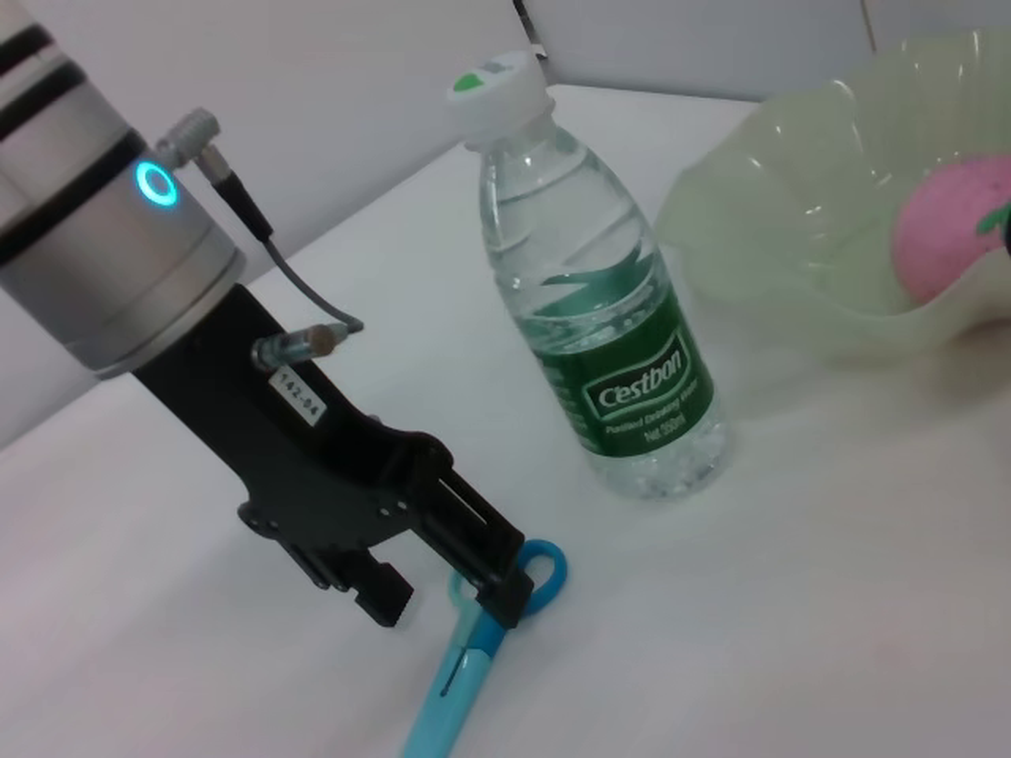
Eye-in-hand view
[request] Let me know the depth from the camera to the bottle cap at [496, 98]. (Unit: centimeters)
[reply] Approximately 30.3cm.
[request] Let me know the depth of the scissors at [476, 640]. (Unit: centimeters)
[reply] Approximately 36.2cm.
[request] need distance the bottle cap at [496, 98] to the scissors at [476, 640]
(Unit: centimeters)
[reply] Approximately 19.7cm.
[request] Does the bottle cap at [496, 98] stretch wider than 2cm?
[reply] Yes.
